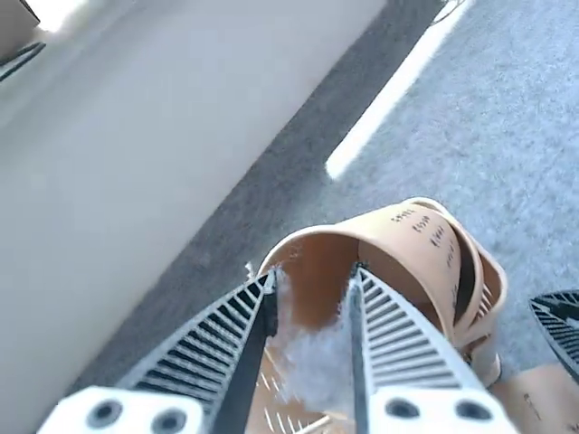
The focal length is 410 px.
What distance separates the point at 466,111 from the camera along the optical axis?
0.436 meters

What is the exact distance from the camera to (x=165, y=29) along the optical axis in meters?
0.378

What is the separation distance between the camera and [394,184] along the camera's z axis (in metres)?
0.423

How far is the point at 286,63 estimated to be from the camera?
50.3cm

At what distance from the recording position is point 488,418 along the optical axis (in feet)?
0.236

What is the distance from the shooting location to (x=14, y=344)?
1.294 feet

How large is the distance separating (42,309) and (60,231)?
0.275 ft

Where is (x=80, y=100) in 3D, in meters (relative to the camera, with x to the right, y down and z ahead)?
(-0.178, -0.099, 0.350)

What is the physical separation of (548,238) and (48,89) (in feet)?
1.383

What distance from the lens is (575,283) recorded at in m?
0.310

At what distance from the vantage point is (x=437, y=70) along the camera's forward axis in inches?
19.00

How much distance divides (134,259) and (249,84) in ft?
0.783

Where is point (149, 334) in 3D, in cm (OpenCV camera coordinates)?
(-15.3, 13.0, 45.1)

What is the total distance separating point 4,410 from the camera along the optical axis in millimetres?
413

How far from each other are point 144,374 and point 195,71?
1.257 ft

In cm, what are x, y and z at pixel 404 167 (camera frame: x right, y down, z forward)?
(12.2, -5.1, 43.0)

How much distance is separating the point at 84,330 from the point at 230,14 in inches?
14.57

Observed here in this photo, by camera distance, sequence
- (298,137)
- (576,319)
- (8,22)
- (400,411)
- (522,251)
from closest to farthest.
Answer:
(400,411)
(576,319)
(8,22)
(522,251)
(298,137)

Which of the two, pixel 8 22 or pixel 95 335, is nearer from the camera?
pixel 8 22

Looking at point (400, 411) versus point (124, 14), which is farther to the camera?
point (124, 14)

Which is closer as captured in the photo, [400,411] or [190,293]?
[400,411]

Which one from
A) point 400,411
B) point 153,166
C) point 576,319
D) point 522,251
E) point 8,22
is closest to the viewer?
point 400,411

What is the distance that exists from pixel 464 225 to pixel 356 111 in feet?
0.668
